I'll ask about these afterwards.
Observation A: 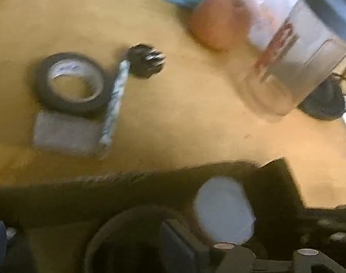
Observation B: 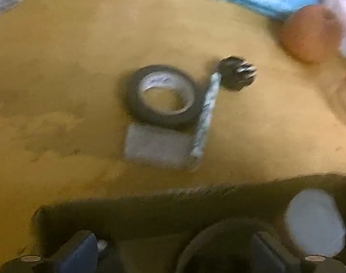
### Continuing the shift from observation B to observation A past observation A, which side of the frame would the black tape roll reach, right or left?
left

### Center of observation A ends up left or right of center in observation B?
right

